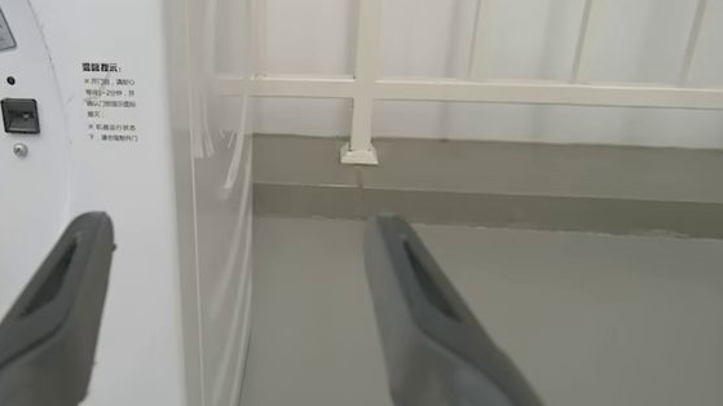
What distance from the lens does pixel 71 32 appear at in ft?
0.986

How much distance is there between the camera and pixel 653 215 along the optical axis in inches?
47.55

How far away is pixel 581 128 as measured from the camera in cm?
136.6

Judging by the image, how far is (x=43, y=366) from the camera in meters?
0.068

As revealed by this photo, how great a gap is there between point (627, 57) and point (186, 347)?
1092 millimetres

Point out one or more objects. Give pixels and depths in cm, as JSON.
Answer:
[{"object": "white railing", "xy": [555, 91], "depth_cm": 119.6}]

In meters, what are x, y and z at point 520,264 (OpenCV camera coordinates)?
(0.243, 0.094, 1.097)

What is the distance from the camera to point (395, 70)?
121.5 centimetres

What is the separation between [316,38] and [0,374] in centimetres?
112.5

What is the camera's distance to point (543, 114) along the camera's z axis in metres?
1.337

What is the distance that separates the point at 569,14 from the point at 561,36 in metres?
0.041

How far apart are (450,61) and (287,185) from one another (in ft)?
1.262

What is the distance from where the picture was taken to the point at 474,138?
1.349 metres

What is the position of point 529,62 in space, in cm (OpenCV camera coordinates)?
(30.3, -26.0, 123.6)

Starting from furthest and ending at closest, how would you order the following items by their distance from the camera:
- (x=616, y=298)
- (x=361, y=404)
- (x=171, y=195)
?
(x=616, y=298) → (x=361, y=404) → (x=171, y=195)

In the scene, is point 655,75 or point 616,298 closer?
point 616,298

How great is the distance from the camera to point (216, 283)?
20.40 inches

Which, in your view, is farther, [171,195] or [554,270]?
[554,270]
